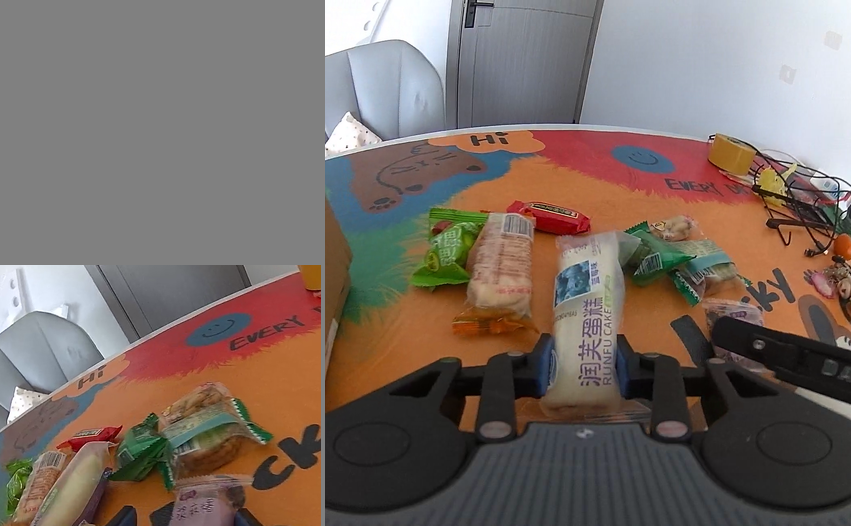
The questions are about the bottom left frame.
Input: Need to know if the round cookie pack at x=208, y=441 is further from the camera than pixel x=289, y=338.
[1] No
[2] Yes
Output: [1]
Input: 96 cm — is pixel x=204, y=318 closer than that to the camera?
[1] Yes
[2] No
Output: [1]
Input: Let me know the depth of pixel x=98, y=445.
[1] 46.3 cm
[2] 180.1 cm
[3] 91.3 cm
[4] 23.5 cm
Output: [4]
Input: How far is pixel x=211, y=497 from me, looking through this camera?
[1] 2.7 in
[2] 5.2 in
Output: [2]
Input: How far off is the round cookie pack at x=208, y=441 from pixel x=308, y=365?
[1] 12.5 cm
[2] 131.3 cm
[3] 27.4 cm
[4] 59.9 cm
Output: [1]
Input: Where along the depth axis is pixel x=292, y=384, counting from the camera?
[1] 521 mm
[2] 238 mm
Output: [2]
